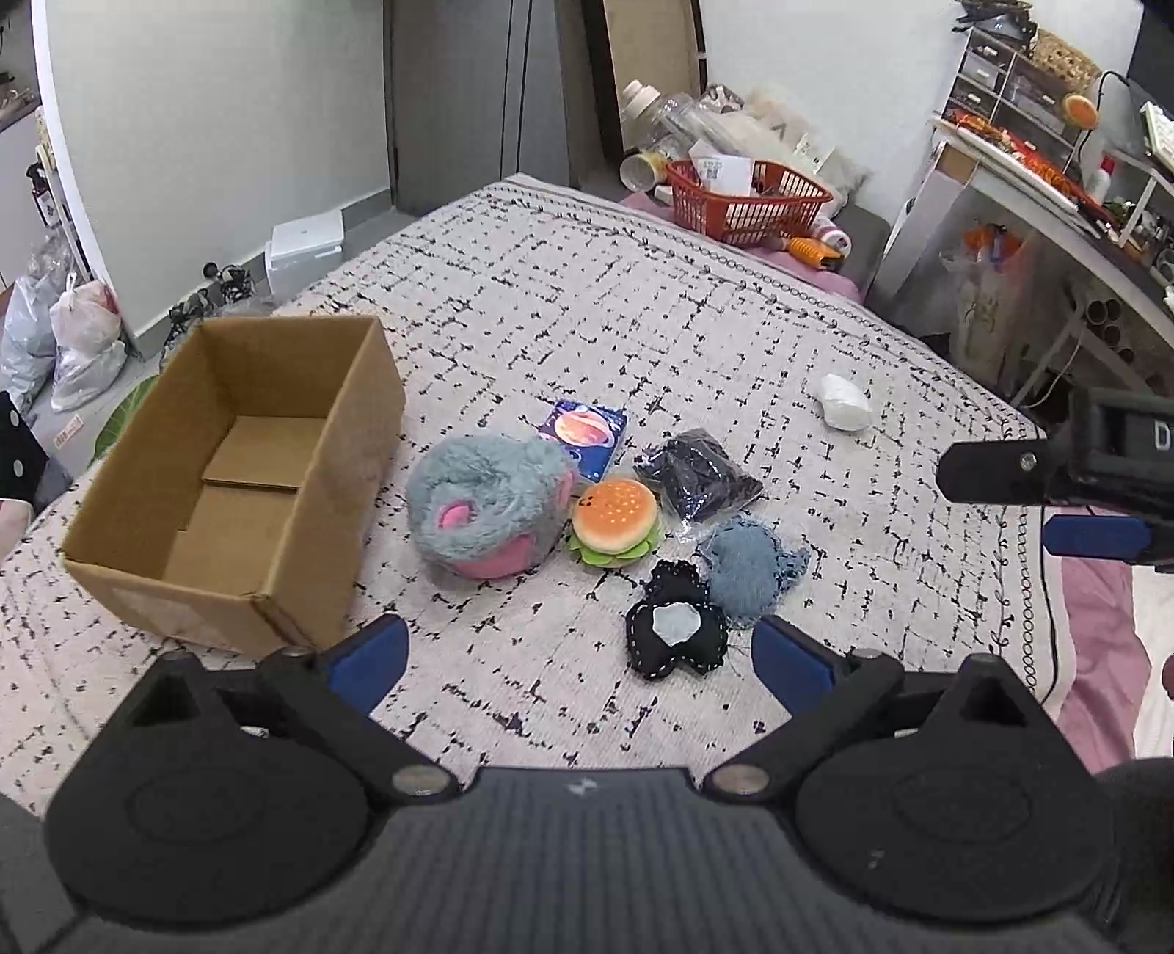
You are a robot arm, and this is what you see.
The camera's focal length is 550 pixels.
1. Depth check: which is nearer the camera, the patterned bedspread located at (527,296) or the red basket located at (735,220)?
patterned bedspread
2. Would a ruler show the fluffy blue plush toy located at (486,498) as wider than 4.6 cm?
Yes.
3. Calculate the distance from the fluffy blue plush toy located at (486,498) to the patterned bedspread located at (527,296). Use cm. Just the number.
25.9
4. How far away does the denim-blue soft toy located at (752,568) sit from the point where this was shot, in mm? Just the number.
300
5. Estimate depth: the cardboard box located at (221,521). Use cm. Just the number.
31.5
